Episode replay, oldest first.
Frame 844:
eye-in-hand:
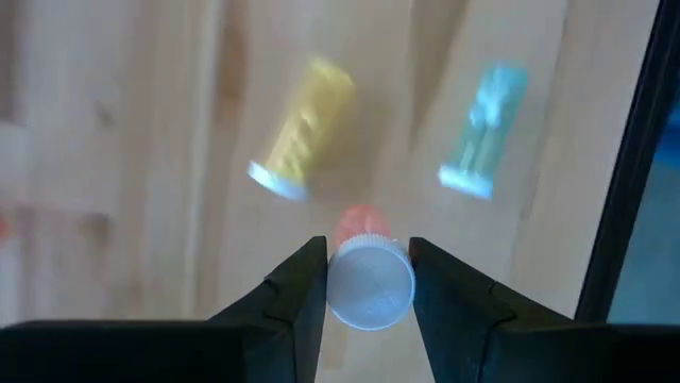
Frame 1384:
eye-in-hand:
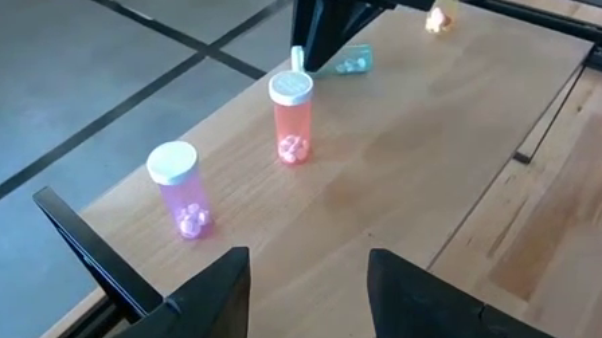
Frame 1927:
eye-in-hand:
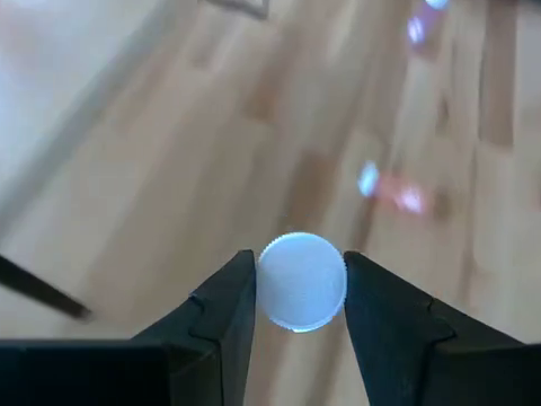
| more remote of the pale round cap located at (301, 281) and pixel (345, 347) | pixel (345, 347) |
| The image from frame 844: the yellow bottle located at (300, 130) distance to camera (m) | 0.181 |
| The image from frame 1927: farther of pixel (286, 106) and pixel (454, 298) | pixel (286, 106) |
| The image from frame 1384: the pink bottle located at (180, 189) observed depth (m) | 0.226 |
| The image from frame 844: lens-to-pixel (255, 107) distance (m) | 0.179 |
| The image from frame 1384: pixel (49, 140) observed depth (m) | 1.746 |
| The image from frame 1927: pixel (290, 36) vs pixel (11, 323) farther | pixel (290, 36) |
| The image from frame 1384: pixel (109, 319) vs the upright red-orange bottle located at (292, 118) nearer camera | upright red-orange bottle located at (292, 118) |
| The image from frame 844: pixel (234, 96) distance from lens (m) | 0.177 |
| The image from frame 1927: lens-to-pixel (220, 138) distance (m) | 0.376 |
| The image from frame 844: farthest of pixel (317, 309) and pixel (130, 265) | pixel (130, 265) |
